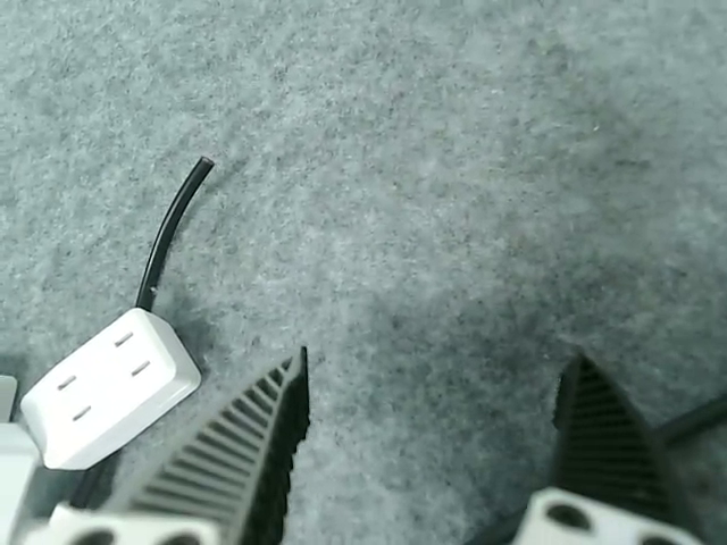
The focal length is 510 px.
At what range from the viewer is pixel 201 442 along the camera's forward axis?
0.092 metres

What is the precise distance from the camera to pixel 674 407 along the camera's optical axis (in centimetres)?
12.5

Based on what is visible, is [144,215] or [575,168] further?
[144,215]

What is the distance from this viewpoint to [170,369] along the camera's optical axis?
143mm

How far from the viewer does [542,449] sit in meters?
0.130

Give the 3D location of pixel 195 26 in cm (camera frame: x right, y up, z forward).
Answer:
(-6.3, 9.4, 19.5)

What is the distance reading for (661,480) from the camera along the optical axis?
0.262 feet

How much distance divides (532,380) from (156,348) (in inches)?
4.07

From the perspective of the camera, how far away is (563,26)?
0.512ft

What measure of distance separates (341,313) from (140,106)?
11.7 cm

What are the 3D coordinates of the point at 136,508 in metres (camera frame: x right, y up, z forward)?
(-0.033, -0.035, 0.076)

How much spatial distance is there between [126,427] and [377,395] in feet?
0.233

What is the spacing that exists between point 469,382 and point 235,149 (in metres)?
0.110

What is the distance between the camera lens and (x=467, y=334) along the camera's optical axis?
141 millimetres

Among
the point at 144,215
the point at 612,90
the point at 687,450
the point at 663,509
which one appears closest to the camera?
the point at 663,509

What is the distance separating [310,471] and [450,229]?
0.079 metres

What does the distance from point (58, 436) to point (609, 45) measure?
7.49 inches

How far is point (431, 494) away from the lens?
0.441 feet

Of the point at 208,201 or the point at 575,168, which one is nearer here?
the point at 575,168

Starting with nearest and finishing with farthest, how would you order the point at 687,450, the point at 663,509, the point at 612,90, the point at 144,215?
the point at 663,509
the point at 687,450
the point at 612,90
the point at 144,215

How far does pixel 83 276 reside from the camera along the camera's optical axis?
0.181 m

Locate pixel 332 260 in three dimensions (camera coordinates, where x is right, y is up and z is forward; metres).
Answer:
(-0.009, 0.004, 0.157)
